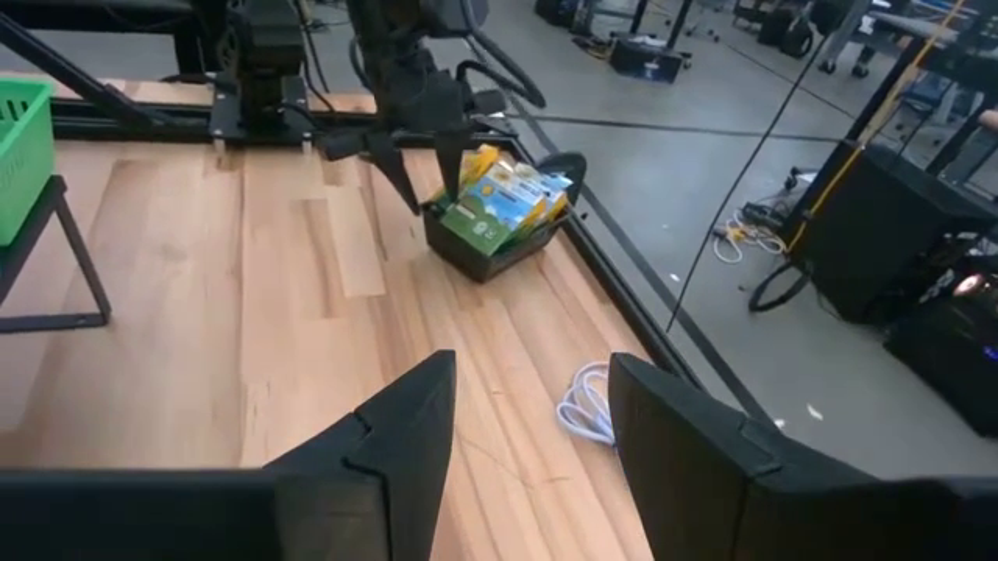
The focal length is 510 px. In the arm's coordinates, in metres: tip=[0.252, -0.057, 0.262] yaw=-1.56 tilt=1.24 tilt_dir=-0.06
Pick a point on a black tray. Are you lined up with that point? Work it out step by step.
Black tray: pixel (479, 265)
Spot straight below the gripper: below the image
Error right in the image ≈ 0.022 m
Error up in the image ≈ 0.352 m
Image right, in the arm's axes = (cos(yaw), sin(yaw)) = (cos(-1.56), sin(-1.56)) = (0.011, -1.000)
Image up, in the arm's axes = (-sin(yaw), cos(yaw)) = (1.000, 0.011)
Move = error right × image right + error up × image up = 0.022 × (0.011, -1.000) + 0.352 × (1.000, 0.011) = (0.352, -0.018) m
Goal = tip + move = (0.252, -0.057) + (0.352, -0.018) = (0.604, -0.075) m
Distance to move = √(0.352² + (-0.018)²) = 0.352 m
Lined up (within 0.02 m)? 0.352 ≥ 0.02, so no
